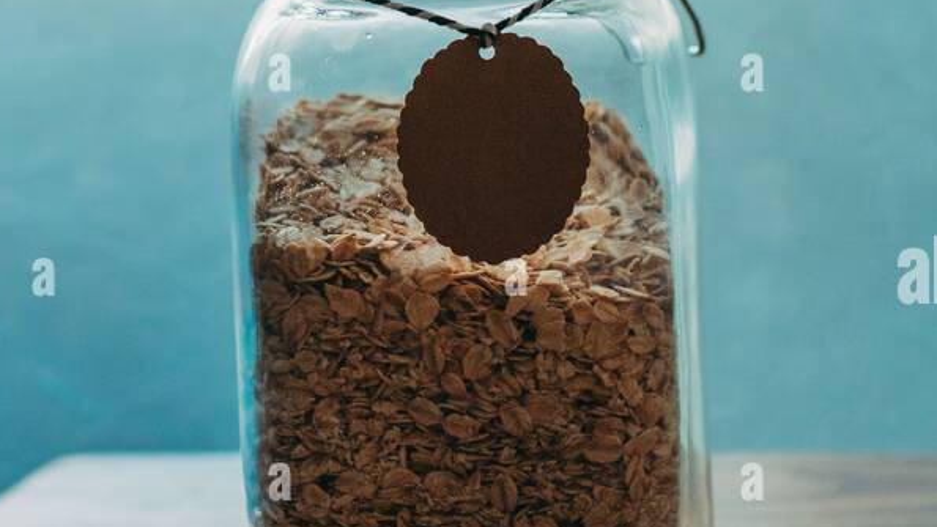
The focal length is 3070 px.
<question>distance from camera to point x=610, y=400 in centimeters? Tell me briefly.</question>
<answer>Depth: 79.1 cm.</answer>
<question>The brown paper tag located at x=493, y=147 is how far from the camera in centimeters? Tell me briefly.</question>
<answer>Close to 78.0 cm.</answer>
<question>Taking 140 cm as the threshold, is the glass jar beyond it from the camera? True or false?</question>
<answer>false</answer>
<question>Any idea how far the brown paper tag located at x=493, y=147 is from the glass jar located at x=413, y=334 in centimeters? Tell me briefly.</question>
<answer>Roughly 5.2 cm in a straight line.</answer>
<question>How much distance lies between point x=274, y=361 and point x=413, y=515, point to point in centimeters? Tell me briefly.</question>
<answer>That's roughly 5.6 cm.</answer>
